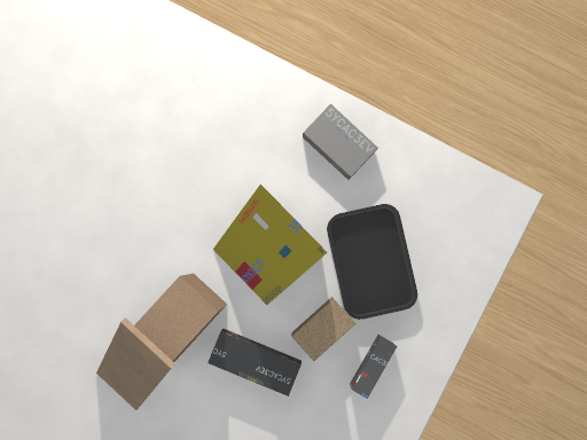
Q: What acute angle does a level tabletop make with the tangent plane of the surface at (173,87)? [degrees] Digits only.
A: 0
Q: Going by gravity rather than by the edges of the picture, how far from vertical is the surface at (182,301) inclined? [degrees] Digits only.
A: 90
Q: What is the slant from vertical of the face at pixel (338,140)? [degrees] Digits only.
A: 90
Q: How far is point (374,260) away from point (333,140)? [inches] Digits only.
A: 6.5
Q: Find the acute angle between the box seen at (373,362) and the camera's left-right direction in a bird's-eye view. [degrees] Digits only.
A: 60
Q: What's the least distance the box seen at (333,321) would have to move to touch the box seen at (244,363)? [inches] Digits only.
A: 0.6
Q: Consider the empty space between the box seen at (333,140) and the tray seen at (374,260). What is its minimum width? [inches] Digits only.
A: 1.6
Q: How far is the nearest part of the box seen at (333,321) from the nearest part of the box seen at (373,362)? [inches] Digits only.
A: 1.5
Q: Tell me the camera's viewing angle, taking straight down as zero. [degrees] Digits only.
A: 3
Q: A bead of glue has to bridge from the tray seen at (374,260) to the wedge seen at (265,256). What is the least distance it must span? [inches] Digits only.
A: 0.5
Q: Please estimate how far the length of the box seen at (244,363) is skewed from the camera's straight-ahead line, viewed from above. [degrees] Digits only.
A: 69
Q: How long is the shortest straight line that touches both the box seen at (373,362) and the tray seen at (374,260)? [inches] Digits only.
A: 1.0
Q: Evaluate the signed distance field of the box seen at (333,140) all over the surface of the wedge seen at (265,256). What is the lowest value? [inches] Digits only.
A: 3.5
